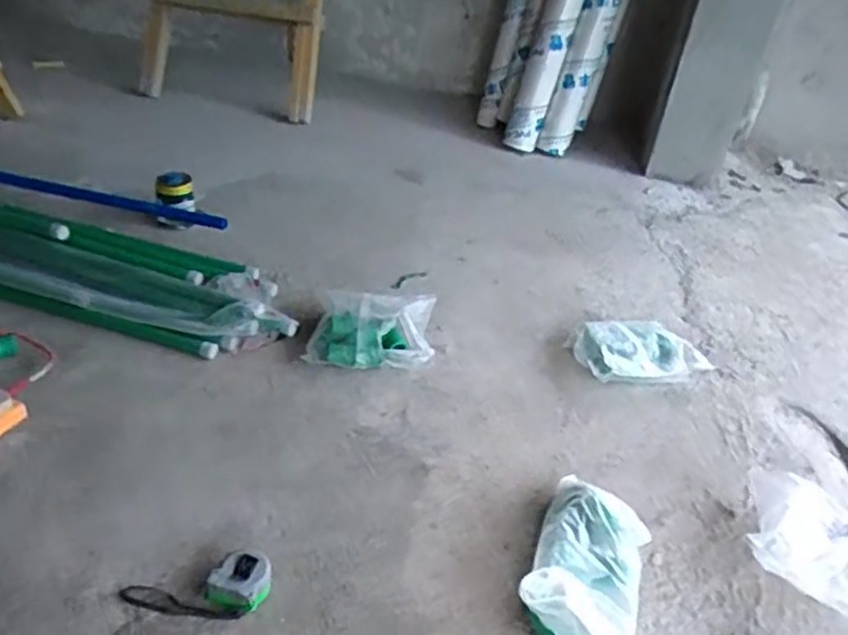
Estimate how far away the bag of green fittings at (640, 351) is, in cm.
123.5
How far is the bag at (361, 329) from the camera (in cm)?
120.1
